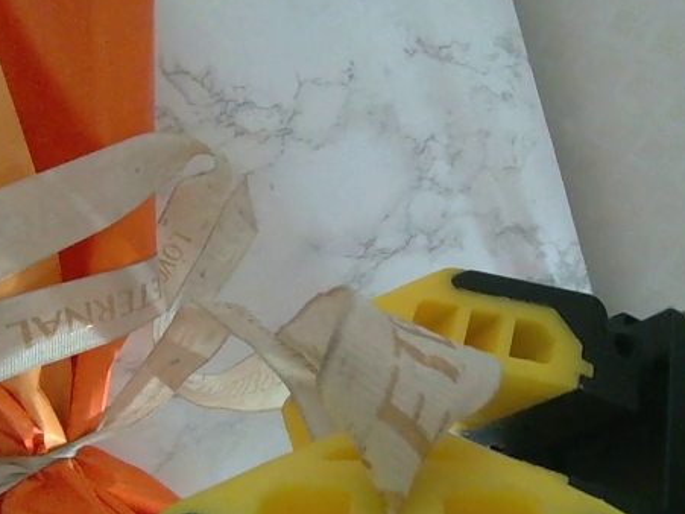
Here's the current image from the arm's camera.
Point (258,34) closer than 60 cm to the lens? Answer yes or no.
Yes

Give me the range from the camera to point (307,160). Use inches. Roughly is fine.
Approximately 15 in.

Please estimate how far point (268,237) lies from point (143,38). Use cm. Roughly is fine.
14 cm

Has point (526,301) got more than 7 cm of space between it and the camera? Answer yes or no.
Yes

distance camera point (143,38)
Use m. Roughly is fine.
Point (143,38) sits about 0.23 m away.

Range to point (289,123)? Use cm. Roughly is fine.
Estimated at 37 cm.

